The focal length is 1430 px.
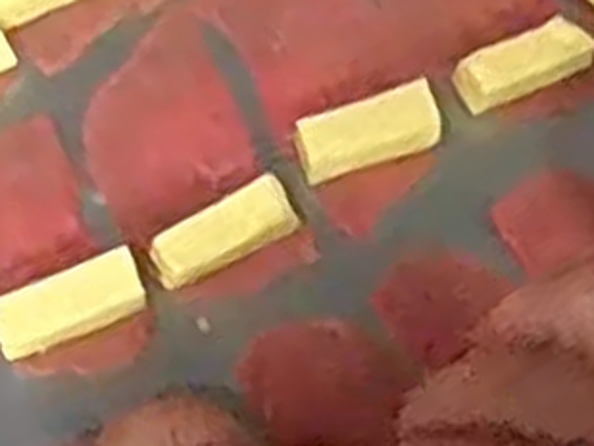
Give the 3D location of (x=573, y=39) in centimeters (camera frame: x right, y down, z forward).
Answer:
(9.6, -6.4, 49.4)

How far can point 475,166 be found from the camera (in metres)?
0.492

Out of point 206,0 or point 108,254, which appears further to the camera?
point 206,0

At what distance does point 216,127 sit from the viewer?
496mm

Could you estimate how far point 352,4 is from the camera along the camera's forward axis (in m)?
0.513

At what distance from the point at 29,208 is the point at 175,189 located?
0.050 m

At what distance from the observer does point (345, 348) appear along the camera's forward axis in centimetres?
46.6

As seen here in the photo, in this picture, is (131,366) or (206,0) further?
(206,0)

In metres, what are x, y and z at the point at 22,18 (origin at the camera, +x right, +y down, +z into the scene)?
(-0.096, -0.072, 0.499)

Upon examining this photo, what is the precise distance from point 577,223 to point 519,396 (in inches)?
4.79

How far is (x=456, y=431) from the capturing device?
0.386m

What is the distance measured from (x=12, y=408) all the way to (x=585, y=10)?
240 mm

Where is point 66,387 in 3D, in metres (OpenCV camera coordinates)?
(-0.074, 0.052, 0.459)

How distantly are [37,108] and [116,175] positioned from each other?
3.8cm

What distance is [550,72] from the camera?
49.3 centimetres

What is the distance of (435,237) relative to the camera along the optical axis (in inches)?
19.15

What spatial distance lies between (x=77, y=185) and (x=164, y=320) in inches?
2.27

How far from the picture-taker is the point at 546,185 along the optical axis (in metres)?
0.490

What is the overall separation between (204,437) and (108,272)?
7.0cm

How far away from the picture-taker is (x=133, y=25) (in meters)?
0.509
